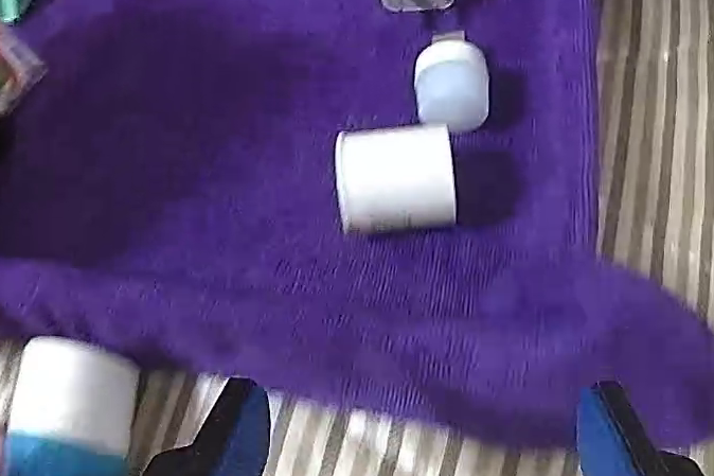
Operator: Give me the width of the small white roll at x=390, y=177, please.
Robot: The small white roll at x=390, y=177 is approximately 0.032 m in width.
Operator: Looking at this photo, what's the depth of the small white roll at x=390, y=177?
Robot: The camera is separated from the small white roll at x=390, y=177 by 0.174 m.
